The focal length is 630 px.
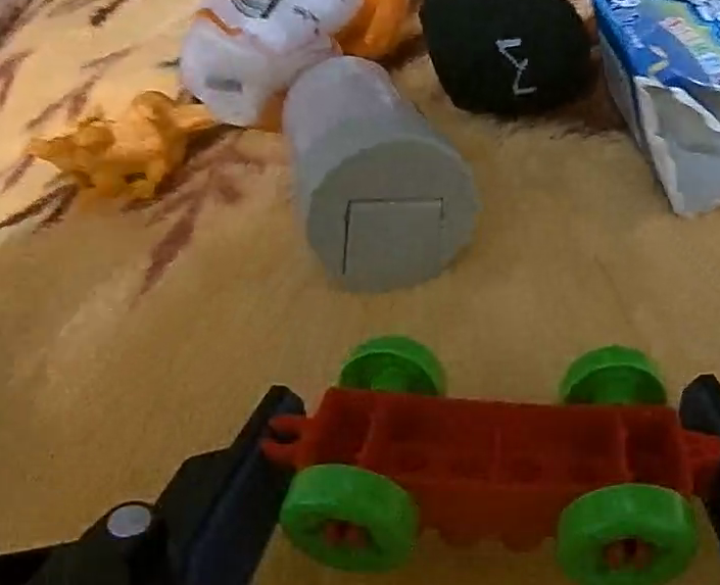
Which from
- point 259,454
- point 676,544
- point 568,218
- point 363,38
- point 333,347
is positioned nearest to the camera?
point 676,544

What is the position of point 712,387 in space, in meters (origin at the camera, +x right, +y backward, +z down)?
(0.060, -0.096, 0.018)

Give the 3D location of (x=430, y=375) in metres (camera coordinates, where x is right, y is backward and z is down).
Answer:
(0.012, -0.107, 0.014)

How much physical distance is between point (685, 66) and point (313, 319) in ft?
0.41

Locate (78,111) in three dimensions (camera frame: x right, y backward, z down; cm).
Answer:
(-17.1, -33.4, -10.0)

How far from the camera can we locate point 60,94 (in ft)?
1.18

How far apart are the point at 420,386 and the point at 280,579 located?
0.05m

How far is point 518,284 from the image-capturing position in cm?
16.9

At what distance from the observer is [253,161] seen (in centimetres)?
25.8

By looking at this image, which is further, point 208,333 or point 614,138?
point 614,138

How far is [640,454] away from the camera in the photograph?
8.5 centimetres

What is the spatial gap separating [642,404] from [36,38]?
0.53m

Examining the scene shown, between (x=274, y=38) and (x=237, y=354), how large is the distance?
109mm

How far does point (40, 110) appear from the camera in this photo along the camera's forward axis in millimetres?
361

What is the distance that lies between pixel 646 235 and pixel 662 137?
1.16 inches

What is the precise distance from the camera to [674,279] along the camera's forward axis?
152 mm

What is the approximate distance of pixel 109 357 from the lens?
18.4 centimetres

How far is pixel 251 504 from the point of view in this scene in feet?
0.30

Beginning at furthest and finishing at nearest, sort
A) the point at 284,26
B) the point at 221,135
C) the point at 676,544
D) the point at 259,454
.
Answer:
the point at 221,135 > the point at 284,26 > the point at 259,454 > the point at 676,544

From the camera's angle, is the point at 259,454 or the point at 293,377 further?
the point at 293,377

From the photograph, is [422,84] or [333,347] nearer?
[333,347]

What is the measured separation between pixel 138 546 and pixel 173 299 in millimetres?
128

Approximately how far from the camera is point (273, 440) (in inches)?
3.97
